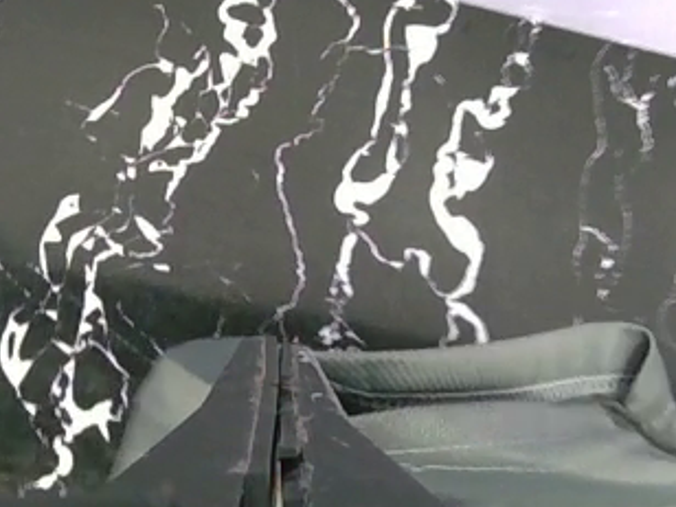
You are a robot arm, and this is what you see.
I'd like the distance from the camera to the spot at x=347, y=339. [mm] Close to 343 mm.
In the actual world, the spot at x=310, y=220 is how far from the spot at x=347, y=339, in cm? Somewhere around 5.1 cm.
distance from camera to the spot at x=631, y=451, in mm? Approximately 342 mm.
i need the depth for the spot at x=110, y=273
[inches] The depth is 13.2 in.
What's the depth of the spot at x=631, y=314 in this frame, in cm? Roughly 36.4 cm.
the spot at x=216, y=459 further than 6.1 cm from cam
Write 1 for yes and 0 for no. 1
